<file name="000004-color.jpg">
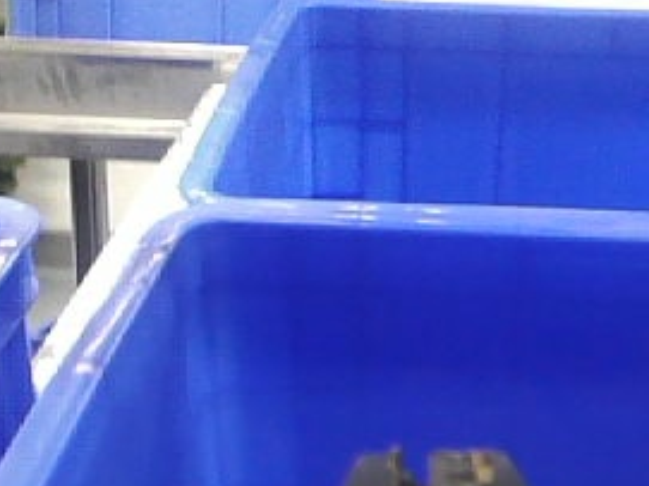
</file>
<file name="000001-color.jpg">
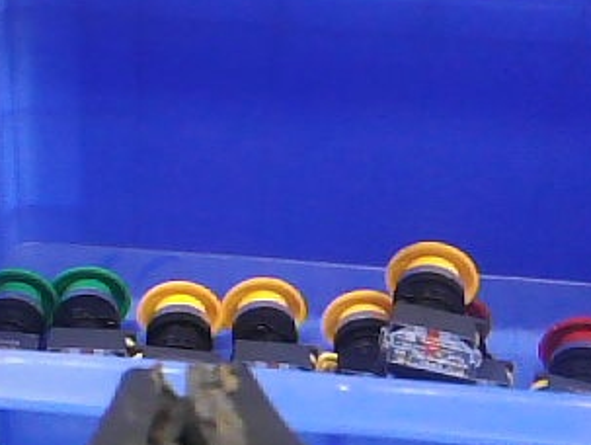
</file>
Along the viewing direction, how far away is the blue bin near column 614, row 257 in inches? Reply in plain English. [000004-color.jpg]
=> The range from the camera to the blue bin near column 614, row 257 is 17.6 inches.
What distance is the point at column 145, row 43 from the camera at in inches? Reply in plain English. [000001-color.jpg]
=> The camera sees the point at column 145, row 43 at a depth of 17.6 inches.
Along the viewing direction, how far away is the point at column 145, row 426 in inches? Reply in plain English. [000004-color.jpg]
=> The distance from the camera to the point at column 145, row 426 is 16.4 inches.
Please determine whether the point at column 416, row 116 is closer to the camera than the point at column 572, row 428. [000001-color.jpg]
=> No.
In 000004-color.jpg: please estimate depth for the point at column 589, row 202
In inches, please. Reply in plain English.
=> The range from the camera to the point at column 589, row 202 is 29.2 inches.
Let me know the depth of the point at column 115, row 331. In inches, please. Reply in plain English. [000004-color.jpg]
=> In camera coordinates, the point at column 115, row 331 has a depth of 15.5 inches.
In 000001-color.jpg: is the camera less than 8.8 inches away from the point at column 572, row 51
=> No.
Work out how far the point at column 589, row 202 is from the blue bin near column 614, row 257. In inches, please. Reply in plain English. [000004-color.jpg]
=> The estimated distance from the blue bin near column 614, row 257 to the point at column 589, row 202 is 11.9 inches.
